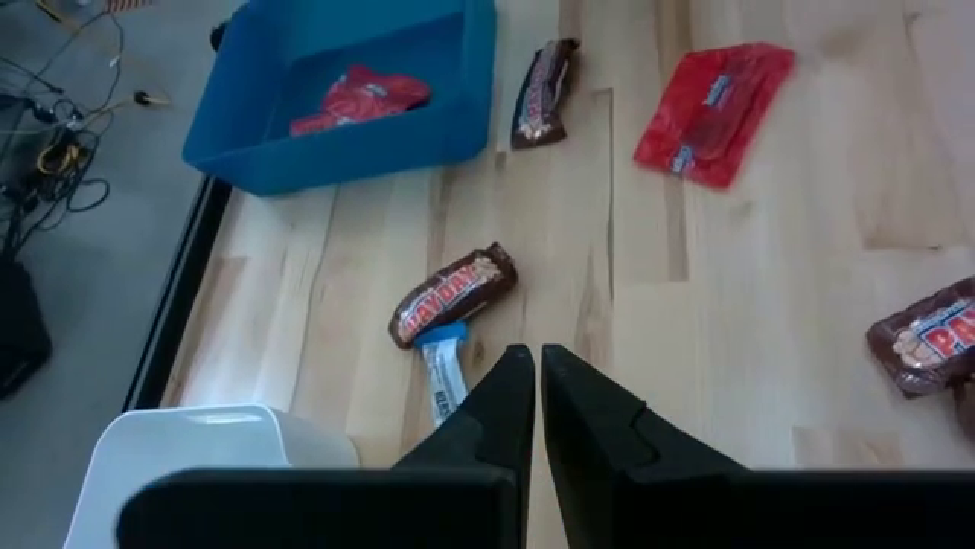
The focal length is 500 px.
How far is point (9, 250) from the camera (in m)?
2.244
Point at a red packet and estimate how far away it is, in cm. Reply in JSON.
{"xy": [725, 83], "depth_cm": 31.7}
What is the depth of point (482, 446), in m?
0.063
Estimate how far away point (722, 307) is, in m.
0.275
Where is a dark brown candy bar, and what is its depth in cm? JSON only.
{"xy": [473, 282], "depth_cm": 31.0}
